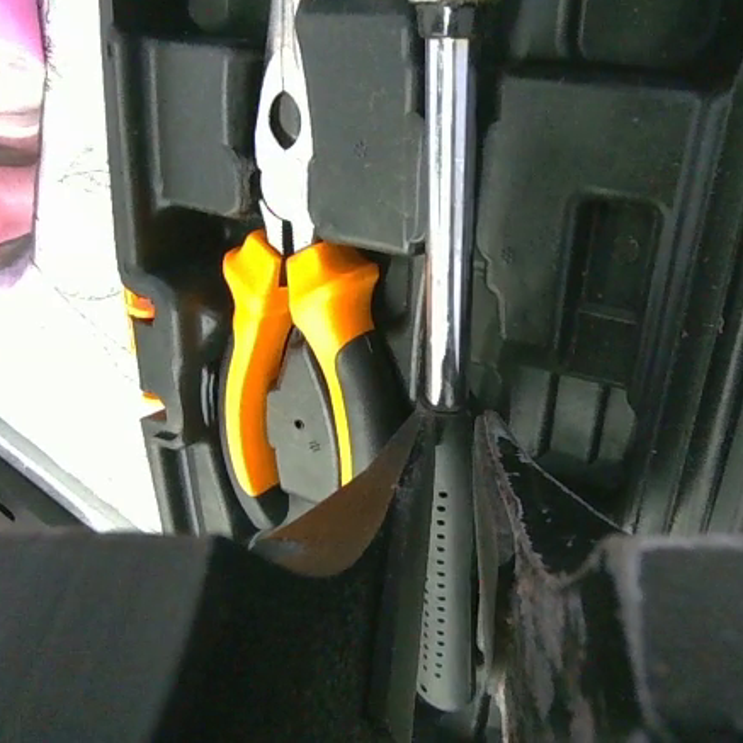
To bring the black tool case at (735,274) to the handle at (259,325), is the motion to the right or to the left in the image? Left.
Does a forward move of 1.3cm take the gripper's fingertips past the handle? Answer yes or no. No.
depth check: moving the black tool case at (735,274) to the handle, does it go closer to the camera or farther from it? Farther.
